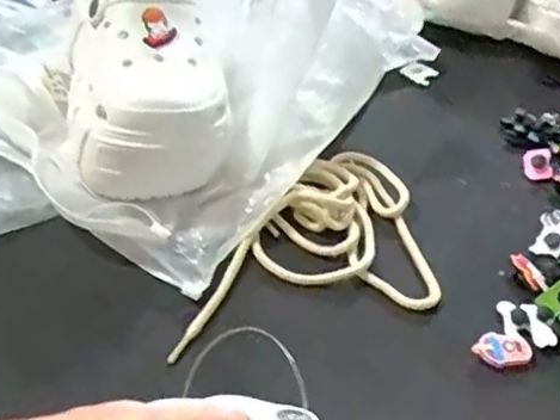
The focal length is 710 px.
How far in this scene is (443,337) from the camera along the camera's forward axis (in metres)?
0.438

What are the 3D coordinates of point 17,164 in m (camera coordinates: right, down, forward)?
(-0.189, -0.033, 0.517)

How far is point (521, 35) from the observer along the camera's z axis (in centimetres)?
69.8

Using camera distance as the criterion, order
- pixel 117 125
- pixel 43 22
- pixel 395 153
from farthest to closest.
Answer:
pixel 43 22
pixel 395 153
pixel 117 125

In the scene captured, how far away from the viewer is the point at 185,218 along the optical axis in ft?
1.576

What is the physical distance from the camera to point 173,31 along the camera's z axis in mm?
499

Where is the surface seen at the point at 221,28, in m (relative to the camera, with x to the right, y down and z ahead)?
(-0.049, -0.153, 0.600)

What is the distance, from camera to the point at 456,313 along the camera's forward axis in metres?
0.450

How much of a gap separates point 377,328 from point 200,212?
0.471 feet

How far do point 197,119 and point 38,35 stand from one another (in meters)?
0.246

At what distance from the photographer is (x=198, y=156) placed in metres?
0.485

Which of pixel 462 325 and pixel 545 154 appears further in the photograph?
pixel 545 154

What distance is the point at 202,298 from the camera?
0.441m

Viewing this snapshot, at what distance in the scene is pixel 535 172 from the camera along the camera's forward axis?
1.843 ft

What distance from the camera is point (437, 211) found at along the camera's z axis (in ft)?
1.736

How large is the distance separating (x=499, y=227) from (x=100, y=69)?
30.6 cm

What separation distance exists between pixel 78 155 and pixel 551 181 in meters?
0.358

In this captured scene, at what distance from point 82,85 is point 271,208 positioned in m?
0.160

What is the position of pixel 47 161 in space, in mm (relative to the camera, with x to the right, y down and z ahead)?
(-162, -34, 500)

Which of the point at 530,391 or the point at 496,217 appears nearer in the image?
the point at 530,391

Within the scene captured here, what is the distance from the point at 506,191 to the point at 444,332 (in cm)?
16.2

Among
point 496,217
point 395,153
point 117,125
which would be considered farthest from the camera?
point 395,153

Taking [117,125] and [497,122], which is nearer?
[117,125]
